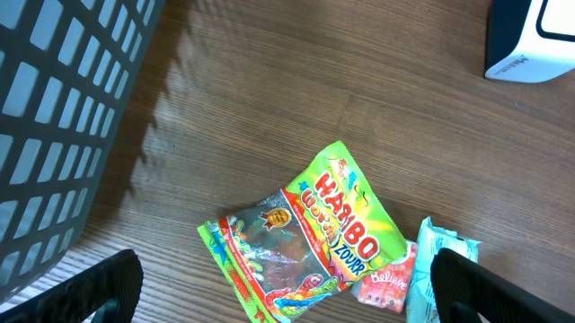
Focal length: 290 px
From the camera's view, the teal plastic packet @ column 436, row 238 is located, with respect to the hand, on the right.
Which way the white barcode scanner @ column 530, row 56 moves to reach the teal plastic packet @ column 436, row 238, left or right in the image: left.
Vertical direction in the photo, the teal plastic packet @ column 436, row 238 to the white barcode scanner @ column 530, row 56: up.
